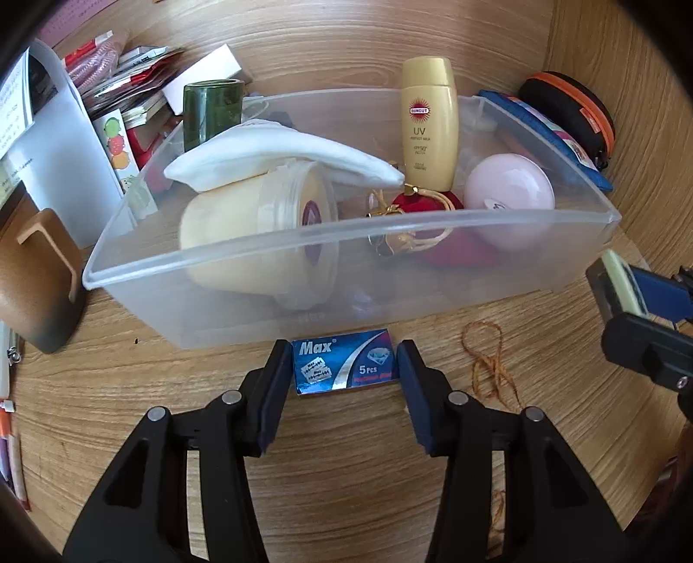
<question>Which has more distance from the camera: the spot at pixel [497, 462] or the spot at pixel [225, 98]?</question>
<answer>the spot at pixel [225, 98]</answer>
<question>Which object lies further away from the lens, the spot at pixel [240, 66] or the spot at pixel [528, 397]?</question>
<answer>the spot at pixel [240, 66]</answer>
<question>The spot at pixel [408, 312] or the spot at pixel [214, 428]: which one is farther away from the camera?</question>
<answer>the spot at pixel [408, 312]</answer>
<question>How far does the spot at pixel [142, 186] lie from the point of view of this shot?</question>
<answer>around 4.0 inches</answer>
<question>For the log: distance between the spot at pixel [408, 312] and the spot at pixel [225, 98]?</question>
<answer>around 6.5 inches</answer>
